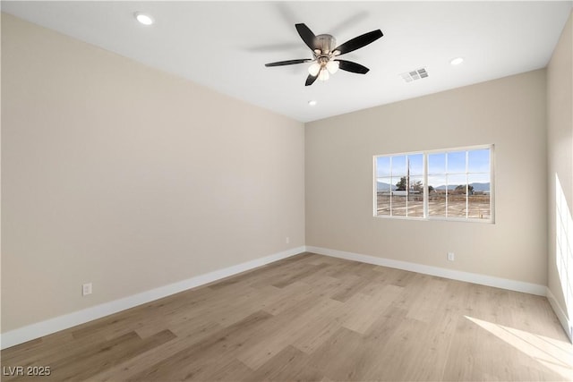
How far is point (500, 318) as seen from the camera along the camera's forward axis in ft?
8.40

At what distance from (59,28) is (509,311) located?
18.4 ft

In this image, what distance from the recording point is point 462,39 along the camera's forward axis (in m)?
2.47

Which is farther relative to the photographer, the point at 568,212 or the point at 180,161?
the point at 180,161

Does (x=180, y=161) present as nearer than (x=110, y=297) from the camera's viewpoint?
No

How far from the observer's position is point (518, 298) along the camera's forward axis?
303cm

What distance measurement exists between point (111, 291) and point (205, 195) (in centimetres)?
160

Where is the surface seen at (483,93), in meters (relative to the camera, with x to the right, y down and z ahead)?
(2.83, -1.41, 3.44)

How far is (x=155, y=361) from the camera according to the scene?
193 cm

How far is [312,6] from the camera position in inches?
80.6

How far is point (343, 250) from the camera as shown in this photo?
4.89 metres

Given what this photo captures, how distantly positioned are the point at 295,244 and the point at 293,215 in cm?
65

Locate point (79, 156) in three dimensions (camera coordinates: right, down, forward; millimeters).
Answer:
(-2174, -366, 2502)

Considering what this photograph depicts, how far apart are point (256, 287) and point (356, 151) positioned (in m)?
3.13

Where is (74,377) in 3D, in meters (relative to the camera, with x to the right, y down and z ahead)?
(-1.58, 1.39, 1.78)

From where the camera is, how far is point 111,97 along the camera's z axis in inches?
107

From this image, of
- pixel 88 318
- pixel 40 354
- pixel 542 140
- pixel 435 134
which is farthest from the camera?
pixel 435 134

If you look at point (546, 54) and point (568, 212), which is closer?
point (568, 212)

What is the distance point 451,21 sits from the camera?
2205 millimetres

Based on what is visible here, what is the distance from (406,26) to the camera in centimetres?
228

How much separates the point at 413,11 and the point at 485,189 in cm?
280

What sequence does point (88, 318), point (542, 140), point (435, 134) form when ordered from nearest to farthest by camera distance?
point (88, 318)
point (542, 140)
point (435, 134)

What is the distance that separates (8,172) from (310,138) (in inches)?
181
